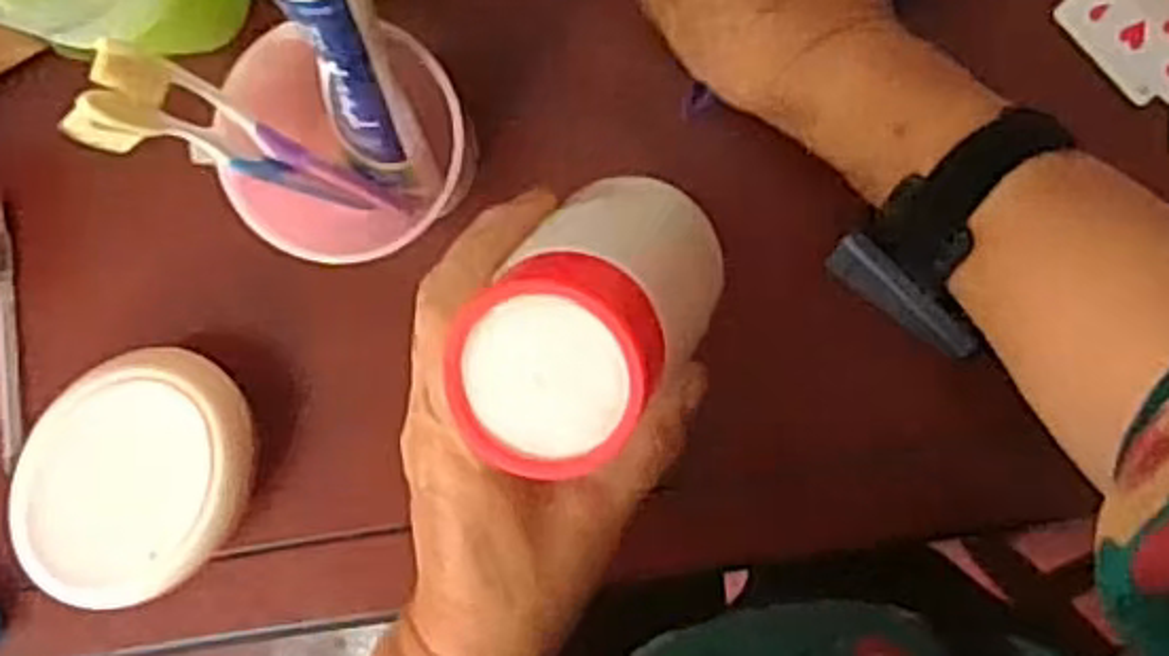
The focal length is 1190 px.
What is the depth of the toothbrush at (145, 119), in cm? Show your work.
Edges: (60, 127), (394, 203)
Real size parallel to the image plane: about 13.1 cm
Size in the image = sqrt((394 - 60)^2 + (203 - 127)^2) = 343 px
Depth = focal length * real size / size in the image = 1190 * 13.1 / 343 = 45.4 cm
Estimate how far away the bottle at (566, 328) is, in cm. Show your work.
Edges: (683, 191), (477, 457)
Real size parallel to the image plane: about 10.9 cm
Size in the image = sqrt((683 - 477)^2 + (457 - 191)^2) = 336 px
Depth = focal length * real size / size in the image = 1190 * 10.9 / 336 = 38.6 cm
